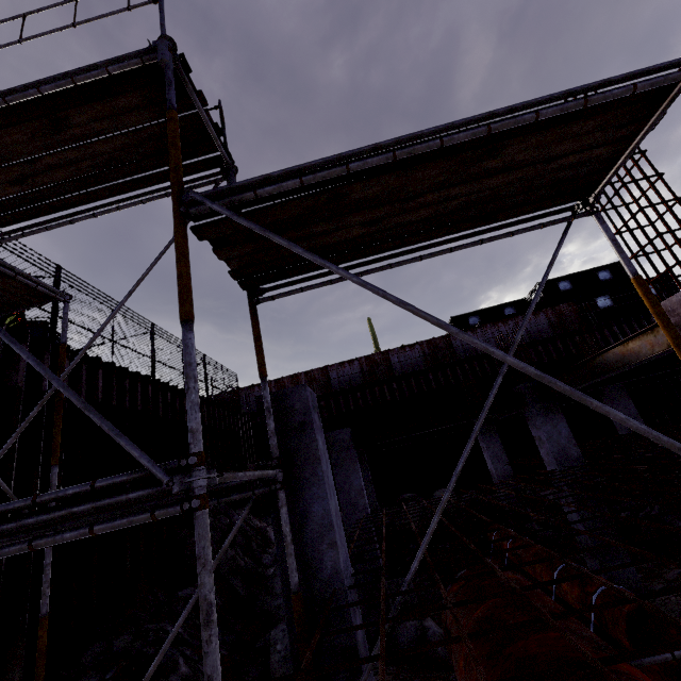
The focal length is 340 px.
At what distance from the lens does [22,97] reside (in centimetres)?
330

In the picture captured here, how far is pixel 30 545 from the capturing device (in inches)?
72.4

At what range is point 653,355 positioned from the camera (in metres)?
4.60

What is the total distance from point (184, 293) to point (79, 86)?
3.05m

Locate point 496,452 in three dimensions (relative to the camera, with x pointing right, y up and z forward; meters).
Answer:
(5.72, -4.12, 12.48)

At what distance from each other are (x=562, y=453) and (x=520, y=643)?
6.47 metres

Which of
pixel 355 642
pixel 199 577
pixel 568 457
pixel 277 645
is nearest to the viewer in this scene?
pixel 199 577

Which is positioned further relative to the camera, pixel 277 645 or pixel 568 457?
pixel 568 457

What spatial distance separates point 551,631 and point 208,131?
19.4ft

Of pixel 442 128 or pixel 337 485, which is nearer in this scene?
pixel 442 128

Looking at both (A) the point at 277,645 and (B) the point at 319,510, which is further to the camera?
(A) the point at 277,645

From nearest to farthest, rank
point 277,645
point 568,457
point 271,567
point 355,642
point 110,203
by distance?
point 355,642
point 110,203
point 277,645
point 568,457
point 271,567

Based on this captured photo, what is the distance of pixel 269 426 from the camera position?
3.41m

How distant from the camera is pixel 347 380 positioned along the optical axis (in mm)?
21375

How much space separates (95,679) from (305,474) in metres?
5.71

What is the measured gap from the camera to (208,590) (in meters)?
1.67

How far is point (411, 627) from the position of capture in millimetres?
6922

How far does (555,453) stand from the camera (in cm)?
778

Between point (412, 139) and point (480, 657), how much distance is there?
4.06 m

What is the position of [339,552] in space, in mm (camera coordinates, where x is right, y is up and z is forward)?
(-5, -2064, 3311)

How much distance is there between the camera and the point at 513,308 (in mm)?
26812

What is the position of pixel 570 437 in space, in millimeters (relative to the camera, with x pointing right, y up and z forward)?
(5315, -2246, 7855)

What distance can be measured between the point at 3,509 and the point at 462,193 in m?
4.11
